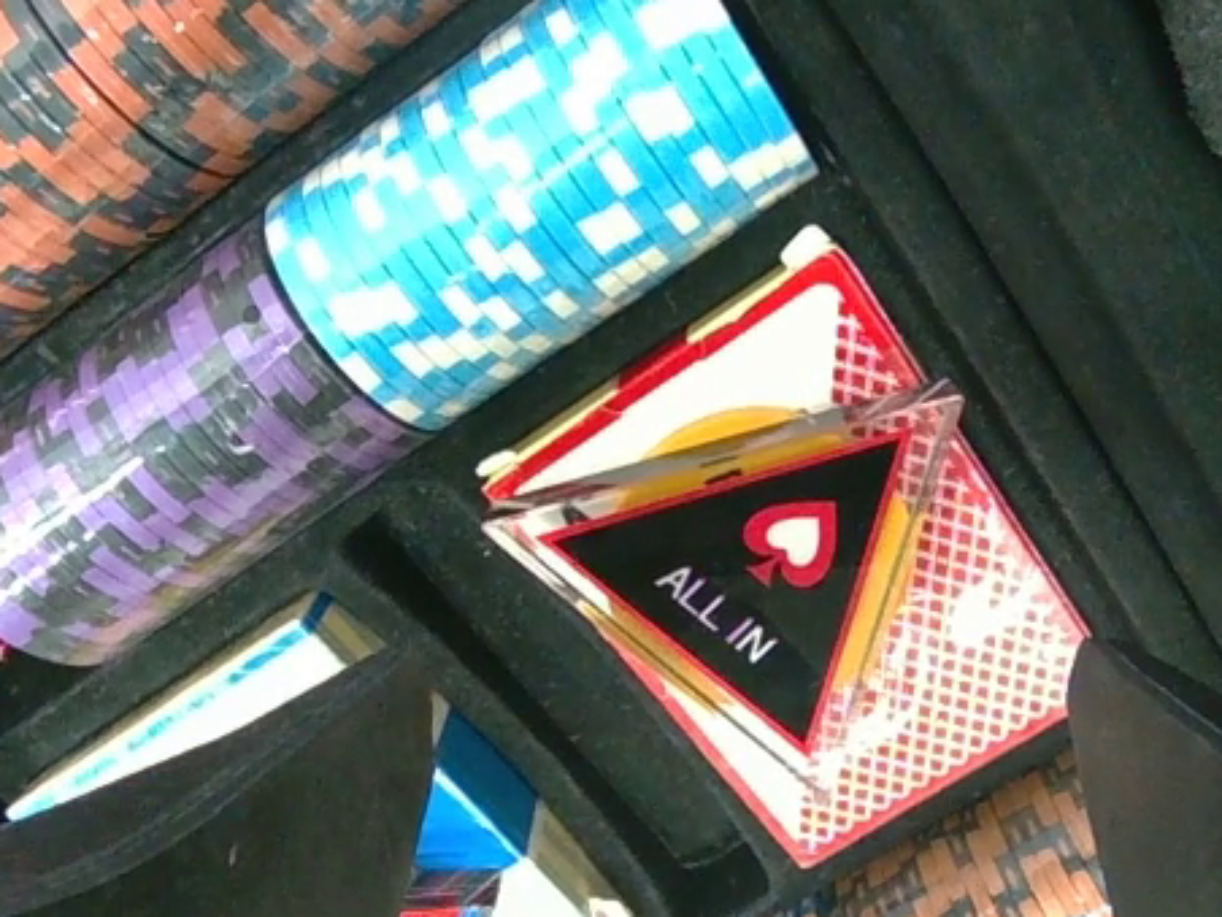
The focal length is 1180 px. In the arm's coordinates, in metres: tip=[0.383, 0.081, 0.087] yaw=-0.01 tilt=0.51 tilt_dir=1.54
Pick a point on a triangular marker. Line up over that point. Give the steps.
Triangular marker: at (771, 580)
Going straight down, the gripper lands at: (752, 563)
Offset right in the picture ≈ 0.003 m
Offset up in the picture ≈ -0.003 m
Picture right, in the arm's axes = (cos(yaw), sin(yaw)) = (cos(-0.01), sin(-0.01)) = (1.000, -0.010)
Picture up, in the arm's axes = (-sin(yaw), cos(yaw)) = (0.010, 1.000)
Move = offset right * picture right + offset up * picture up = 0.003 * (1.000, -0.010) + (-0.003) * (0.010, 1.000) = (0.003, -0.003) m
Goal = tip + move = (0.383, 0.081) + (0.003, -0.003) = (0.386, 0.078) m
Distance to move = sqrt(0.003^2 + (-0.003)^2) = 0.004 m
Lined up before moving (within 0.02 m)? 0.004 < 0.02, so yes
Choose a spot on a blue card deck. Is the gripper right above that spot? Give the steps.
Blue card deck: at (204, 701)
Going straight down, the gripper lands at: (752, 563)
Offset right in the picture ≈ -0.088 m
Offset up in the picture ≈ -0.025 m
Picture right, in the arm's axes = (cos(yaw), sin(yaw)) = (cos(-0.01), sin(-0.01)) = (1.000, -0.010)
Picture up, in the arm's axes = (-sin(yaw), cos(yaw)) = (0.010, 1.000)
Move = offset right * picture right + offset up * picture up = -0.088 * (1.000, -0.010) + (-0.025) * (0.010, 1.000) = (-0.088, -0.024) m
Goal = tip + move = (0.383, 0.081) + (-0.088, -0.024) = (0.295, 0.057) m
Distance to move = sqrt((-0.088)^2 + (-0.024)^2) = 0.091 m
Lined up (within 0.02 m)? 0.091 >= 0.02, so no
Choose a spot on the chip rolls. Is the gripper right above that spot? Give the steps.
Chip rolls: at (82, 93)
Going straight down, the gripper lands at: (752, 563)
Offset right in the picture ≈ -0.082 m
Offset up in the picture ≈ 0.068 m
Picture right, in the arm's axes = (cos(yaw), sin(yaw)) = (cos(-0.01), sin(-0.01)) = (1.000, -0.010)
Picture up, in the arm's axes = (-sin(yaw), cos(yaw)) = (0.010, 1.000)
Move = offset right * picture right + offset up * picture up = -0.082 * (1.000, -0.010) + 0.068 * (0.010, 1.000) = (-0.081, 0.069) m
Goal = tip + move = (0.383, 0.081) + (-0.081, 0.069) = (0.302, 0.150) m
Distance to move = sqrt((-0.081)^2 + 0.069^2) = 0.106 m
Lined up (within 0.02 m)? 0.106 >= 0.02, so no
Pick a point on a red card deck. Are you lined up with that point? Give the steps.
Red card deck: at (947, 661)
Going straight down, the gripper lands at: (752, 563)
Offset right in the picture ≈ 0.033 m
Offset up in the picture ≈ -0.022 m
Picture right, in the arm's axes = (cos(yaw), sin(yaw)) = (cos(-0.01), sin(-0.01)) = (1.000, -0.010)
Picture up, in the arm's axes = (-sin(yaw), cos(yaw)) = (0.010, 1.000)
Move = offset right * picture right + offset up * picture up = 0.033 * (1.000, -0.010) + (-0.022) * (0.010, 1.000) = (0.033, -0.022) m
Goal = tip + move = (0.383, 0.081) + (0.033, -0.022) = (0.416, 0.059) m
Distance to move = sqrt(0.033^2 + (-0.022)^2) = 0.040 m
Lined up (within 0.02 m)? 0.040 >= 0.02, so no
